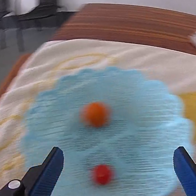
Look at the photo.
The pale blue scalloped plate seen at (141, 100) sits 26.4 centimetres from the camera.
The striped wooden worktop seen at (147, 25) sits 52.2 centimetres from the camera.
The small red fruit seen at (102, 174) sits 19.2 centimetres from the camera.
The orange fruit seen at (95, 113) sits 23.8 centimetres from the camera.
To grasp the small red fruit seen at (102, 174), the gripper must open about 2.6 centimetres.
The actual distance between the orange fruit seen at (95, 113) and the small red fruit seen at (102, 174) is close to 8.5 centimetres.
